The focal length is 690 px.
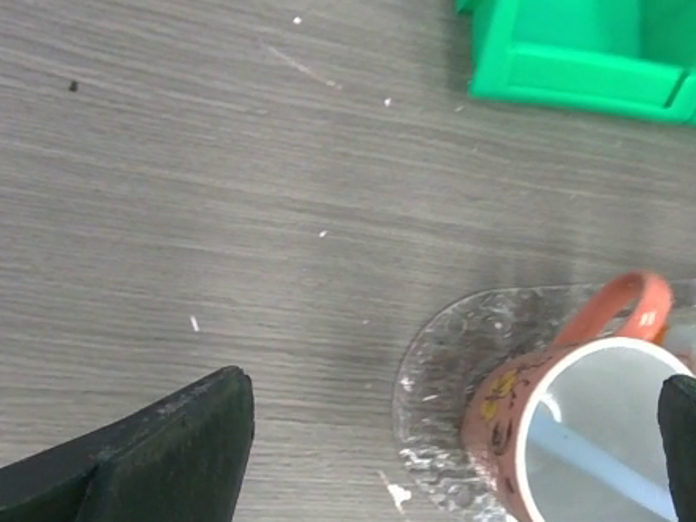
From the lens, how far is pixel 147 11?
327 mm

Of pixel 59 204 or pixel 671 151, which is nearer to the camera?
pixel 59 204

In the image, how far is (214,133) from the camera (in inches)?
12.79

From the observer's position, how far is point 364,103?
337 millimetres

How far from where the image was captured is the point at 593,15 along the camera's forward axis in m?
0.36

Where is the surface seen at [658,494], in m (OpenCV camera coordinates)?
(0.114, 0.086, 0.233)

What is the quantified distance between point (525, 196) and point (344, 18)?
12.4cm

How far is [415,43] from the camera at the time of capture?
13.57 inches

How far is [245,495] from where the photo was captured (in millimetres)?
308

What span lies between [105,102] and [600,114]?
24.2cm

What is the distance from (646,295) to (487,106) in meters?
0.14

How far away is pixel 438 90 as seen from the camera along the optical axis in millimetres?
344

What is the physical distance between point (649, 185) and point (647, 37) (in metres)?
0.08

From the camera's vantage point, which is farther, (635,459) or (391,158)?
(391,158)

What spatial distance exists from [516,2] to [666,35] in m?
0.11

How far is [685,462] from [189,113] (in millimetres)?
265

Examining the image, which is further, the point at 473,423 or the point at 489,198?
the point at 489,198

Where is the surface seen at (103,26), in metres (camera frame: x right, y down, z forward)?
(-0.103, -0.101, 0.323)

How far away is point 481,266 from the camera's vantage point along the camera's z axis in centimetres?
33.7

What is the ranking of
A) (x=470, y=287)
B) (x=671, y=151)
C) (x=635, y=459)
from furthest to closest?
(x=671, y=151) > (x=470, y=287) > (x=635, y=459)

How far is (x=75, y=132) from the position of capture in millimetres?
316

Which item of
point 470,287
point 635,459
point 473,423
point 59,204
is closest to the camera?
point 635,459

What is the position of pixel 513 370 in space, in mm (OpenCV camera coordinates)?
(64, 42, 256)
